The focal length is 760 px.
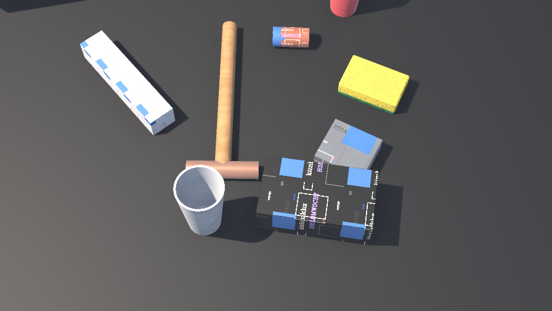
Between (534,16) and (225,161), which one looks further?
(534,16)

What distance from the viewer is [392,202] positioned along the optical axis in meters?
1.154

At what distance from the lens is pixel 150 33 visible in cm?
129.8

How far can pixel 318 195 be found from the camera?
1.092 m

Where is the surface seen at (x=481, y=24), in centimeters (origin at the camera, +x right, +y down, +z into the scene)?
(35.5, -22.6, 131.6)

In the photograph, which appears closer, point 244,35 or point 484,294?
point 484,294

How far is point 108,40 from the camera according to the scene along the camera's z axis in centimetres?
124.2

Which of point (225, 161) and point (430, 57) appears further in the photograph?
point (430, 57)

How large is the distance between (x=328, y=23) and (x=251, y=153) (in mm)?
287

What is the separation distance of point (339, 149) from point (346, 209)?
11.8 cm

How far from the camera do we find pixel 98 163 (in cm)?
117.9

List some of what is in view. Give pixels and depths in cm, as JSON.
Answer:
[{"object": "box", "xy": [348, 147], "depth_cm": 116.7}, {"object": "cup", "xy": [201, 195], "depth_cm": 111.7}, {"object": "battery", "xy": [291, 37], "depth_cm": 126.1}]

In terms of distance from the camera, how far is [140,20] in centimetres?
131.0

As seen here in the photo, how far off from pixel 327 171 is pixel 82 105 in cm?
41.7

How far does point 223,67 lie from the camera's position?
123.8cm

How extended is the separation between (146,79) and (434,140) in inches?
18.39

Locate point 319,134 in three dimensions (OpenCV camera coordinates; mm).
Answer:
(69, -34, 1209)

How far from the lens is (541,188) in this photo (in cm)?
116.8
